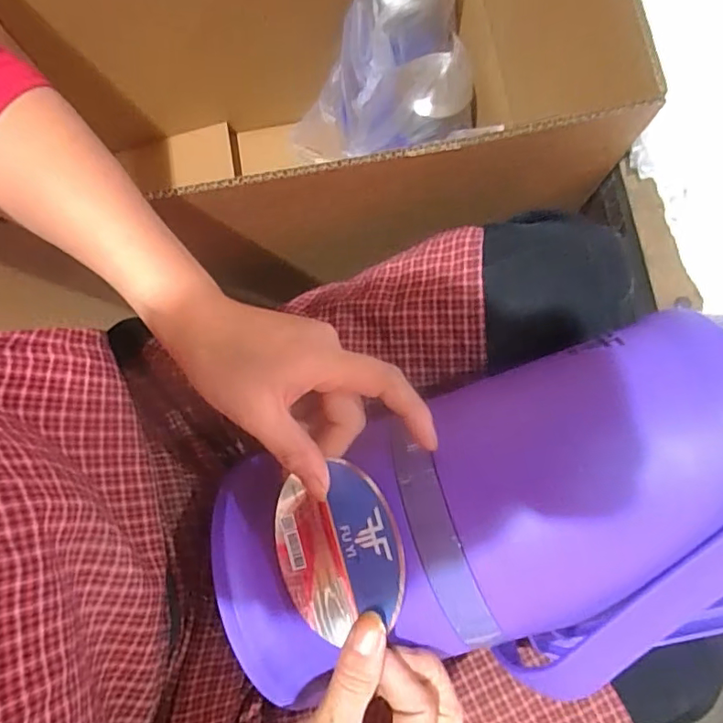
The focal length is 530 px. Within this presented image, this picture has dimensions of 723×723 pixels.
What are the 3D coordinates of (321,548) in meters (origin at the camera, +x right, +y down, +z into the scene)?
(-0.021, 0.101, 0.284)

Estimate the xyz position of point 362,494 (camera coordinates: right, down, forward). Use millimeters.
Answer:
(1, 71, 282)

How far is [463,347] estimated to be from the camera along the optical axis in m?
0.348

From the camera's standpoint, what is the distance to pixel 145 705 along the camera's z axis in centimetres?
28.2

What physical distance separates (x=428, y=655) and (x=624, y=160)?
0.408m

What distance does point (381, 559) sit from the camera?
273mm

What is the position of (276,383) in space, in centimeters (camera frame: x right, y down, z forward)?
(-4.3, 1.1, 26.6)

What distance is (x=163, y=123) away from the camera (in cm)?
115.8

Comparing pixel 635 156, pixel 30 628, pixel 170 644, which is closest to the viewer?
pixel 30 628

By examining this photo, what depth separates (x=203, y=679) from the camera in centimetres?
34.0

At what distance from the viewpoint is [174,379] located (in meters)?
0.395

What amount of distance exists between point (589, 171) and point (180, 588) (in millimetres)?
448

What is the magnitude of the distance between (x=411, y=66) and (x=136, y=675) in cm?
73.0

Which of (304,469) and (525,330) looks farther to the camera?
(525,330)

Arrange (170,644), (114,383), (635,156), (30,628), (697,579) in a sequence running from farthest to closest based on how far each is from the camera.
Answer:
(635,156), (170,644), (114,383), (697,579), (30,628)

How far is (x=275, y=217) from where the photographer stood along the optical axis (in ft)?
1.363

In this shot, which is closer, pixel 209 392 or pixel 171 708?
pixel 209 392

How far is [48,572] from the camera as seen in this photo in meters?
0.210

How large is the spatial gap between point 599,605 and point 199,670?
24.7 cm

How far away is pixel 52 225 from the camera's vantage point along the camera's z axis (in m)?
0.293

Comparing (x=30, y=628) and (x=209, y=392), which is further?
(x=209, y=392)

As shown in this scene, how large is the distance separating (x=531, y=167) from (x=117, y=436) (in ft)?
1.169

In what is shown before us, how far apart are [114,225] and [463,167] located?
0.248 metres
